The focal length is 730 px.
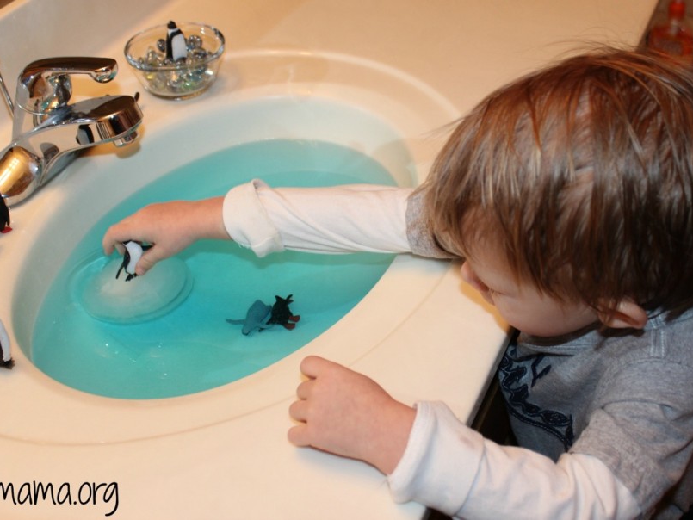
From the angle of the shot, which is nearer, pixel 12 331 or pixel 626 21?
pixel 12 331

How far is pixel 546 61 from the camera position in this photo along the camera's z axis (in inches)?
34.1

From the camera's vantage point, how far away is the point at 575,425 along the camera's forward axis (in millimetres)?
709

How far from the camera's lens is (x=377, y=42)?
36.2 inches

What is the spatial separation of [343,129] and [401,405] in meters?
0.45

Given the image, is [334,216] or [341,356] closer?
[341,356]

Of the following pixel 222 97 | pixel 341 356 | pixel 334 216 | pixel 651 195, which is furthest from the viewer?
pixel 222 97

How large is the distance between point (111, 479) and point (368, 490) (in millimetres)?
179

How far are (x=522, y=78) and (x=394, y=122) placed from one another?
281 mm

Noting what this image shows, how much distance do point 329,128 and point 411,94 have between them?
0.36ft

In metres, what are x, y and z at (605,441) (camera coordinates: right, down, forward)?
(0.18, 0.13, 0.53)

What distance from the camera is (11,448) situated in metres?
0.53

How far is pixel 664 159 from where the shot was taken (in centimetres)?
48

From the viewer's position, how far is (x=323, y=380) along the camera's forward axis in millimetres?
534

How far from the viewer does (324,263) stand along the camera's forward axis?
82 centimetres

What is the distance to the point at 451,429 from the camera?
1.69 feet

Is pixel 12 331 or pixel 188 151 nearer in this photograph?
pixel 12 331

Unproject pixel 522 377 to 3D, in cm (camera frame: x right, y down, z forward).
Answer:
(18, 12, 74)

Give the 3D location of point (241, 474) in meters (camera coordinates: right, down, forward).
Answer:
(-0.07, 0.15, 0.50)

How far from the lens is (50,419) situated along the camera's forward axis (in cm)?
55

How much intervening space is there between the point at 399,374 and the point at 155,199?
43 centimetres

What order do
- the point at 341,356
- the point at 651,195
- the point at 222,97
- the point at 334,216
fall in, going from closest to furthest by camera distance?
the point at 651,195 → the point at 341,356 → the point at 334,216 → the point at 222,97

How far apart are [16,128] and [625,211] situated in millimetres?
597
